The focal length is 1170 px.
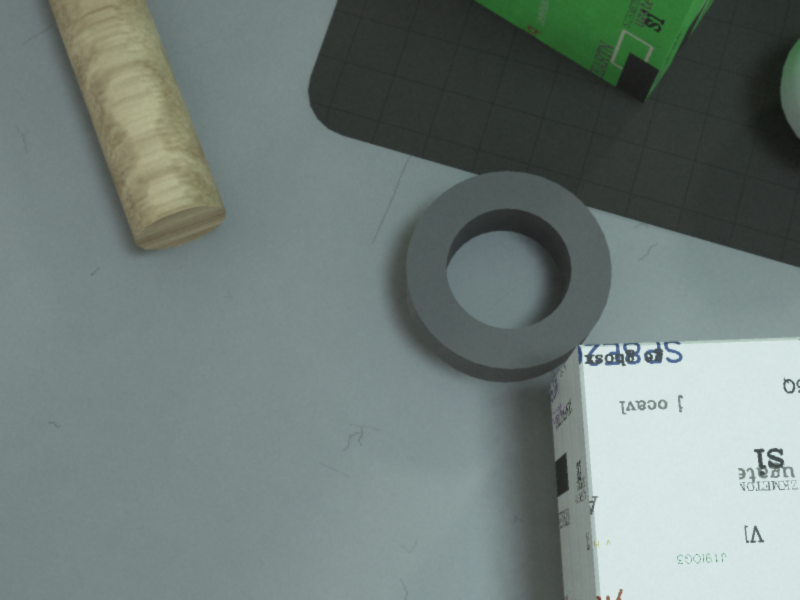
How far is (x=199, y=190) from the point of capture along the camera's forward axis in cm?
30.1

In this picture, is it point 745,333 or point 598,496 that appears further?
point 745,333

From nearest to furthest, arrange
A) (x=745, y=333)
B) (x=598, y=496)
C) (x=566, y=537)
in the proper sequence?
(x=598, y=496)
(x=566, y=537)
(x=745, y=333)

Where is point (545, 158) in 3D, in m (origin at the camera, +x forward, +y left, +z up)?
(0.326, -0.041, 0.039)

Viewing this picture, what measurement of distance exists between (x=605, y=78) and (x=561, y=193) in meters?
0.046

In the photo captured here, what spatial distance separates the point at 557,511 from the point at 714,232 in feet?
0.289

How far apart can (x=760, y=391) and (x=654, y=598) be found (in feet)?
0.167

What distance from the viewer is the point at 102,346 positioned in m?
0.314

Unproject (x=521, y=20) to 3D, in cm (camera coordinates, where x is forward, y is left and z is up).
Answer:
(33.0, -3.4, 7.9)

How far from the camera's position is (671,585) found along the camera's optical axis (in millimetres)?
246

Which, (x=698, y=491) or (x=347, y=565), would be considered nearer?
(x=698, y=491)

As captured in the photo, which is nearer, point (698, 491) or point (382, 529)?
point (698, 491)

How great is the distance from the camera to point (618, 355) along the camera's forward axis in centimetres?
25.8

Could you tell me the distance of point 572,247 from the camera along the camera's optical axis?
0.985ft

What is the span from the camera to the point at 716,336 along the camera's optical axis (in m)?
0.314

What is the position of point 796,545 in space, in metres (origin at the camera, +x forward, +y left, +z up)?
(0.248, -0.084, -0.052)

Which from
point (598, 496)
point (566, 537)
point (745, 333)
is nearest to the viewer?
point (598, 496)

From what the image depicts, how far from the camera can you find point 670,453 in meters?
0.253

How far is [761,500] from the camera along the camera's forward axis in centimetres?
25.0

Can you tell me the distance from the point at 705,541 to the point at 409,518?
0.083 meters

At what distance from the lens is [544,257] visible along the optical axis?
320mm

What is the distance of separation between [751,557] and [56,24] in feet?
0.778

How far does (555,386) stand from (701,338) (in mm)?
46
